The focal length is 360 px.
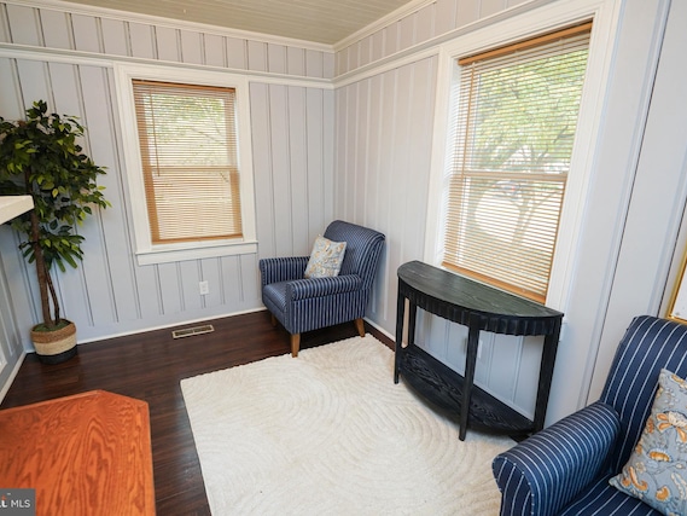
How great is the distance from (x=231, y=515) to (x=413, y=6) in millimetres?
3129

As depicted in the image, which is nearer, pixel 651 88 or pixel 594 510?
pixel 594 510

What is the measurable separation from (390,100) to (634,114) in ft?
5.56

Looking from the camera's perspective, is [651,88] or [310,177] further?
[310,177]

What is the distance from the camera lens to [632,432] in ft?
4.33

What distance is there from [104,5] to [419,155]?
2.49 metres

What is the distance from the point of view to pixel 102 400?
3.56 feet

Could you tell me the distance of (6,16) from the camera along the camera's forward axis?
2.41 metres

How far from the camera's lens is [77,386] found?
8.06 feet

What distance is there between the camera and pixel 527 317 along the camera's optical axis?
1761 millimetres

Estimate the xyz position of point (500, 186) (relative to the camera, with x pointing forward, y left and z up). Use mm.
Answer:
(2145, -923, 420)

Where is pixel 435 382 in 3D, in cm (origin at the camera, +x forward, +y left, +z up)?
(232, -58, -79)

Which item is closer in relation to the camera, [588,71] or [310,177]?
[588,71]

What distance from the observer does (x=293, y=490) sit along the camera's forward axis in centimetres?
172

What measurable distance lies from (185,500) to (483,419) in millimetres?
1547

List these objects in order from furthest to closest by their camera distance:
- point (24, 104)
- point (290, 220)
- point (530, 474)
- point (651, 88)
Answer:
point (290, 220)
point (24, 104)
point (651, 88)
point (530, 474)

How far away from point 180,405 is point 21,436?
1416mm

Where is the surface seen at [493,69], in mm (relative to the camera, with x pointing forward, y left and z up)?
(2099, -862, 1086)

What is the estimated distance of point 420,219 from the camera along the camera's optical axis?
2.69m

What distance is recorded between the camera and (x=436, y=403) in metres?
2.15

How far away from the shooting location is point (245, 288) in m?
3.65

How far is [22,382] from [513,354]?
3251 millimetres

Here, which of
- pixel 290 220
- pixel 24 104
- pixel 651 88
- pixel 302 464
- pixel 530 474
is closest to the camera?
pixel 530 474
